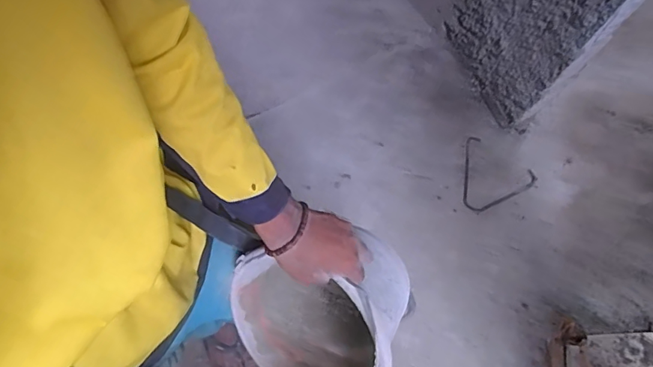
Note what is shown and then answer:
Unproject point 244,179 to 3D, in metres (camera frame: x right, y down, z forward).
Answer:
(-0.074, -0.004, 0.424)

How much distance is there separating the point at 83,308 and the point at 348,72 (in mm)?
1248

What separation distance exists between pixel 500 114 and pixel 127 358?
1.23m

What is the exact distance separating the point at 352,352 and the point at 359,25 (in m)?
1.17

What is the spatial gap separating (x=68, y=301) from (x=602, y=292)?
4.351 ft

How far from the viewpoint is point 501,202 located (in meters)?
1.35

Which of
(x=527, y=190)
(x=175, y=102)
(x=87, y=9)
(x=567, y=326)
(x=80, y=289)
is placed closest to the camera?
(x=87, y=9)

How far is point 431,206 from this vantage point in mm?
1330

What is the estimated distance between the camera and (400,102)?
1443 millimetres

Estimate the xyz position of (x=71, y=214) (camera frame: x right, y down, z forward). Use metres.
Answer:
(-0.170, 0.021, 0.312)

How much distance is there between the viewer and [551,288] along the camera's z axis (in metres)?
1.25

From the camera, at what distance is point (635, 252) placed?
1.29 meters

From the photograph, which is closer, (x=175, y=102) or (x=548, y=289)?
(x=175, y=102)

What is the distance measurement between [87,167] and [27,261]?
7.3 centimetres

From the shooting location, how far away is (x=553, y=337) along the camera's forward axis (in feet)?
3.94

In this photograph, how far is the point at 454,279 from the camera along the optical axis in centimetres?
126.6

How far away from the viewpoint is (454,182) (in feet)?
4.45

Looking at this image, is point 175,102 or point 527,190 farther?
point 527,190

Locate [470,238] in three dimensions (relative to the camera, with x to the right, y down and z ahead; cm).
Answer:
(40.2, 15.3, 130.5)

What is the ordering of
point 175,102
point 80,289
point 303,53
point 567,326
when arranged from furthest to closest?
point 303,53
point 567,326
point 175,102
point 80,289

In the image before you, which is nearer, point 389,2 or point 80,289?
point 80,289

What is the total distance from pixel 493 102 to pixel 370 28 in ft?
1.54

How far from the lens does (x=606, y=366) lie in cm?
117.8
